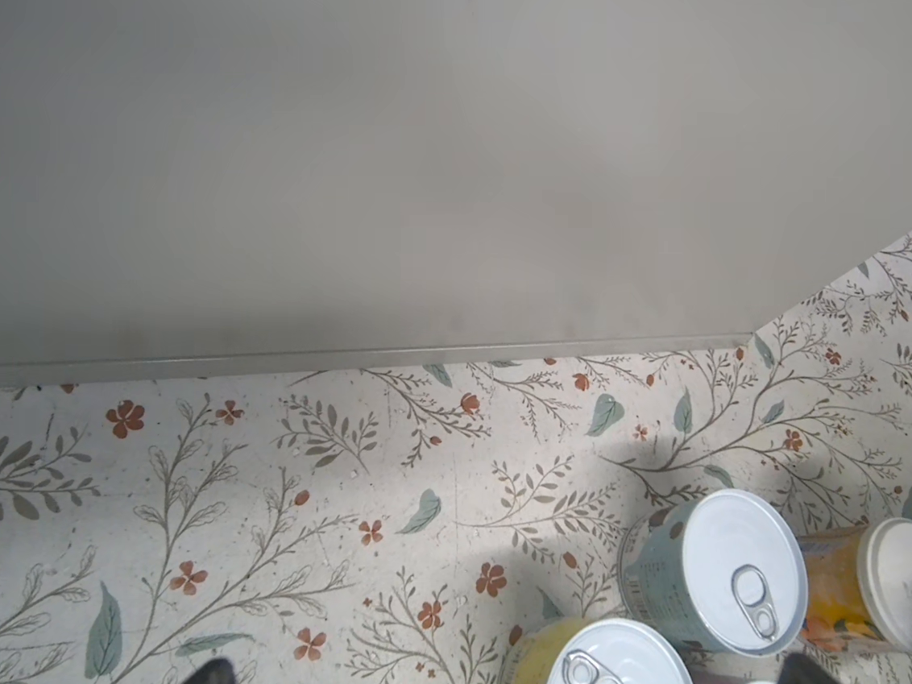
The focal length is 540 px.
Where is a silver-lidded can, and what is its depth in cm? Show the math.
Location: (715, 582)
Opposite edges: (619, 572), (806, 572)
Size in the image = 806 - 619 = 187 px
Physical size ≈ 9.6 cm
Depth = focal length · physical size / size in the image = 540 · 9.6 / 187 = 27.7 cm
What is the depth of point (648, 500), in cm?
34.0
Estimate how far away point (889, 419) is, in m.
0.431
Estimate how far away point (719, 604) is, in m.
0.263
